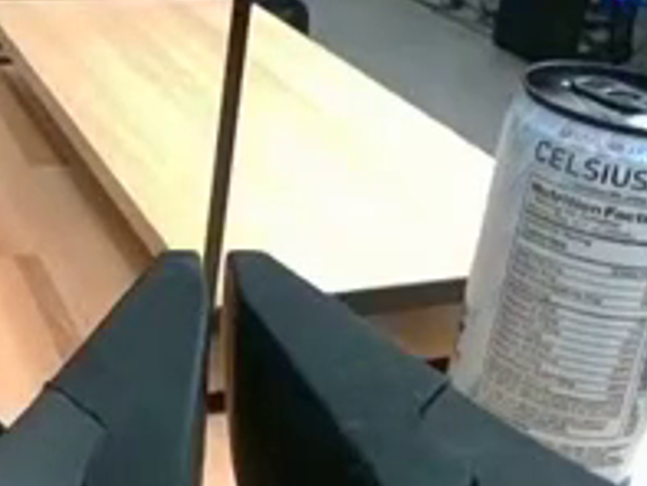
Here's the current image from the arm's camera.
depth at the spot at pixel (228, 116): 35 centimeters
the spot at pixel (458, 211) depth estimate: 49 centimeters
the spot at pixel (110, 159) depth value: 47 centimeters
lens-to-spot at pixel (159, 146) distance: 50 centimeters
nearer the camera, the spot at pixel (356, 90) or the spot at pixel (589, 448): The spot at pixel (589, 448)
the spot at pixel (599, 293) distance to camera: 29 centimeters
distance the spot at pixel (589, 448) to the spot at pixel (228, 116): 14 centimeters
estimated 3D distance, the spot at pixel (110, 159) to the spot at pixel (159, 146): 3 centimeters
